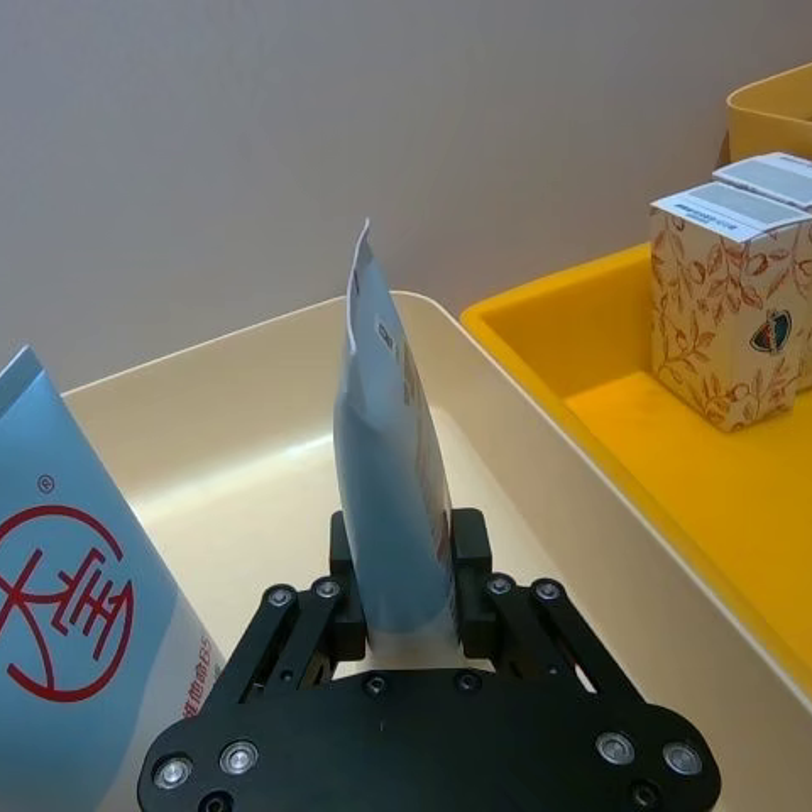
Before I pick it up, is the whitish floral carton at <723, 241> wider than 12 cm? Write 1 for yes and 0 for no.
0

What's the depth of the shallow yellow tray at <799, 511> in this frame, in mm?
271 mm

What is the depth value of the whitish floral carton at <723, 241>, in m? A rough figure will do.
0.27 m

